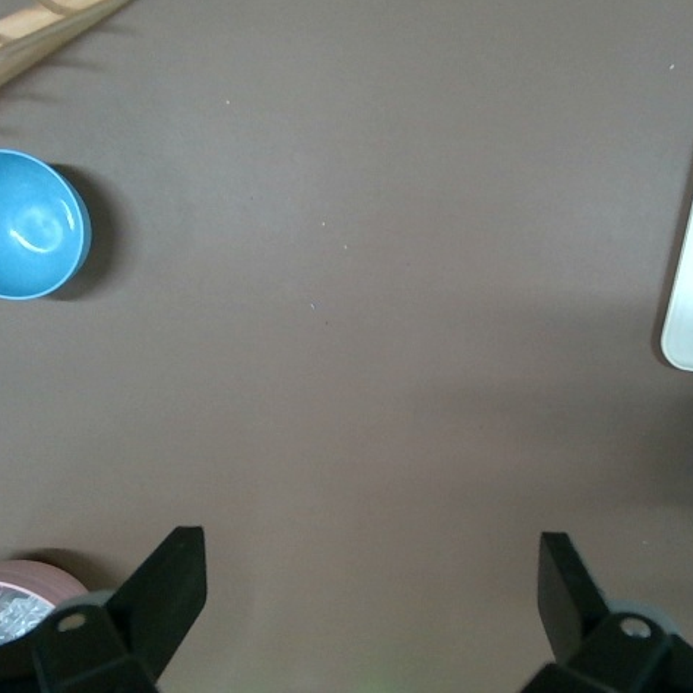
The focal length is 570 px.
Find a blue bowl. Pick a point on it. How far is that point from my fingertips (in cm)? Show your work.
Where the fingertips would meet: at (374, 562), depth ≈ 16.4 cm
Blue bowl: at (13, 224), depth ≈ 54.7 cm
Forward = object depth - fingertip depth = 54.7 - 16.4 = 38.3 cm
Right of the fingertips ≈ -37.5 cm
Down from the fingertips ≈ -18.3 cm
Straight-line distance = √(forward² + right² + down²) = √(38.3² + (-37.5)² + (-18.3)²) = 56.6 cm
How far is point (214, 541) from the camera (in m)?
0.636
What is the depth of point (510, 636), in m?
0.679
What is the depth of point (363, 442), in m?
0.625
